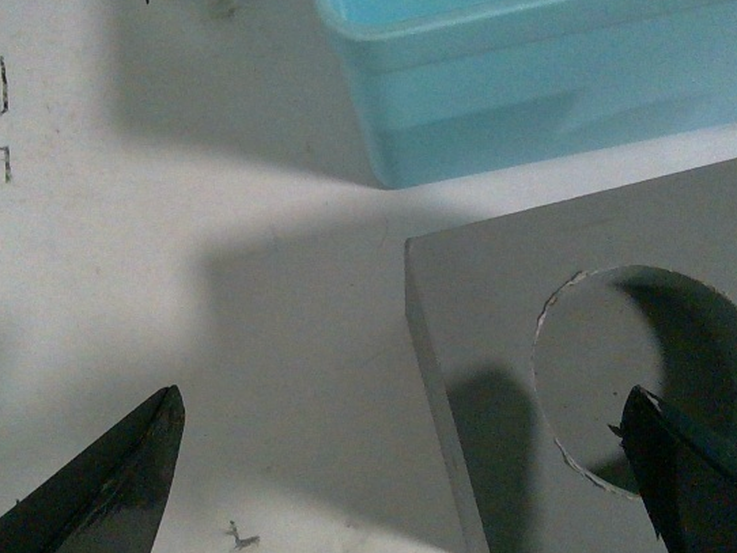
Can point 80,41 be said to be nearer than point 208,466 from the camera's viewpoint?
No

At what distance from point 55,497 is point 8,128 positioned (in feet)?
0.806

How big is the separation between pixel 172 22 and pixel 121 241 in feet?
0.381

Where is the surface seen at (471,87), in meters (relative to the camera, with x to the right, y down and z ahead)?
(0.029, -0.054, 0.156)

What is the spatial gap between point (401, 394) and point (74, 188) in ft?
0.562

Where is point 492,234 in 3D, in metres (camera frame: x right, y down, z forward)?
(0.030, -0.010, 0.134)

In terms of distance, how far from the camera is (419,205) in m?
0.226

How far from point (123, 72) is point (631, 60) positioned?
220 mm

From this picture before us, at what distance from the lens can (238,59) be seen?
0.254 m

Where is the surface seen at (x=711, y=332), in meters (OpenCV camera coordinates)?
(0.081, 0.013, 0.131)

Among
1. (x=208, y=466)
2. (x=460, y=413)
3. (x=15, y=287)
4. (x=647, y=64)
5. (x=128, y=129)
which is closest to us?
(x=460, y=413)

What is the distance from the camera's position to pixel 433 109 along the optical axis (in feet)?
0.541

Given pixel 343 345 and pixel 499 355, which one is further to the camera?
pixel 343 345

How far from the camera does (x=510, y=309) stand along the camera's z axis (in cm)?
12.8

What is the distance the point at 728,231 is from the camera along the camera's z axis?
13.1 centimetres

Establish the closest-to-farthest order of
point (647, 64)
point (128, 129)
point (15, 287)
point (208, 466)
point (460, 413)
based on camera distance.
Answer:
point (460, 413) → point (647, 64) → point (208, 466) → point (15, 287) → point (128, 129)

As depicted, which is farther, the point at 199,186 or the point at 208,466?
the point at 199,186

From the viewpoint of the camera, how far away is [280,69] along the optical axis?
251mm

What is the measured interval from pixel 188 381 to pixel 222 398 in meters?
0.016

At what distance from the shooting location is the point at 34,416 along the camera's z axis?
0.686 feet

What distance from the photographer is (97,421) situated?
20.7 centimetres

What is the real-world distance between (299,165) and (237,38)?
3.03 inches

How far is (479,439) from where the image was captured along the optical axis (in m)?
0.120
